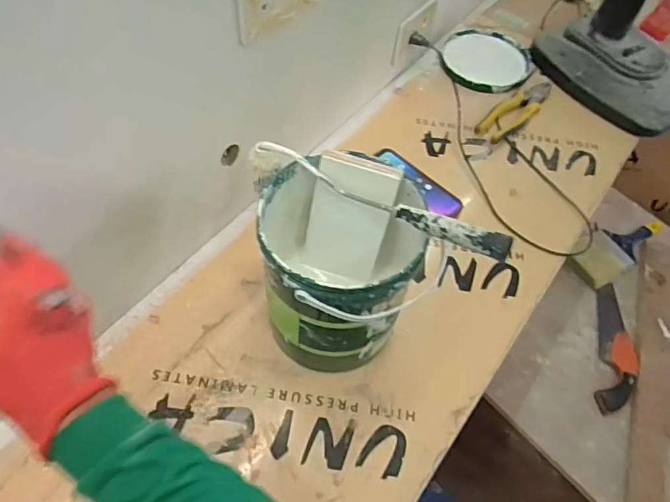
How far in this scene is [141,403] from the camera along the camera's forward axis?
597 millimetres

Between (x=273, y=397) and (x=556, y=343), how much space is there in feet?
1.976

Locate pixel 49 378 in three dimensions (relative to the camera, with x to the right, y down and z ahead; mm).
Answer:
(-197, 88, 349)

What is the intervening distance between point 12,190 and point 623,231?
3.848 ft

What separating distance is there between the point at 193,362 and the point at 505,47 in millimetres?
851

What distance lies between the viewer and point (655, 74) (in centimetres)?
93.6

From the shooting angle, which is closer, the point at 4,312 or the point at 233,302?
the point at 4,312

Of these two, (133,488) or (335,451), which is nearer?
(133,488)

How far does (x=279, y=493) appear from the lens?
21.98 inches

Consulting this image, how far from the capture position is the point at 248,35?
54.7cm

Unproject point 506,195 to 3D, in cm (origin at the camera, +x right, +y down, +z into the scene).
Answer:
(27.8, -8.9, 81.9)

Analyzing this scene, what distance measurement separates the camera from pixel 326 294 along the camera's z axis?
0.459 meters

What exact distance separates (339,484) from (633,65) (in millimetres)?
899

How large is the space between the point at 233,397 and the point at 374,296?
9.93 inches

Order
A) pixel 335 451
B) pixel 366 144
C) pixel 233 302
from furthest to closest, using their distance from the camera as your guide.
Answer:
pixel 366 144 → pixel 233 302 → pixel 335 451

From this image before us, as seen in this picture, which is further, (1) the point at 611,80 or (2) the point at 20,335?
(1) the point at 611,80

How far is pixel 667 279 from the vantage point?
103.4 cm

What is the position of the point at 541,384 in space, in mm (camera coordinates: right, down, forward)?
(372, 240, 911)

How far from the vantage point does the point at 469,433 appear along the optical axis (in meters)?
1.129

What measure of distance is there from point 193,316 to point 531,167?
606 millimetres

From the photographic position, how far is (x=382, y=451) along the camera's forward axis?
58.6 cm

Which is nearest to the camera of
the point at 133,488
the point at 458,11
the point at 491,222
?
the point at 133,488

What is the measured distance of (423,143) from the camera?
34.35 inches
